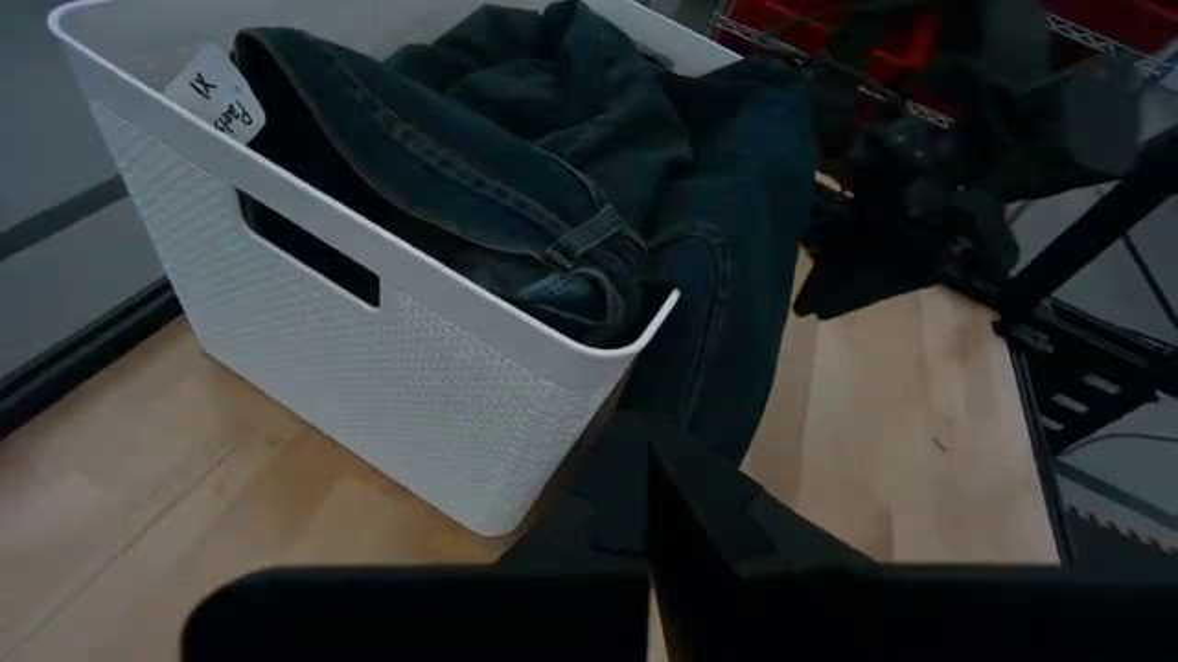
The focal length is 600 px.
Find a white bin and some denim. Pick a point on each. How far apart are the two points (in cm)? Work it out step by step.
White bin: at (444, 385), depth ≈ 27.2 cm
Denim: at (518, 144), depth ≈ 28.7 cm
Gap across the image ≈ 11.9 cm
Depth gap = 28.7 - 27.2 = 1.5 cm
Distance = √(gap across the image² + depth gap²) = √(11.9² + 1.5²) = 12.0 cm
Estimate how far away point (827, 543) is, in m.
0.06
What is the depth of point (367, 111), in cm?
26.7
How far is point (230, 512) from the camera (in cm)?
35.2
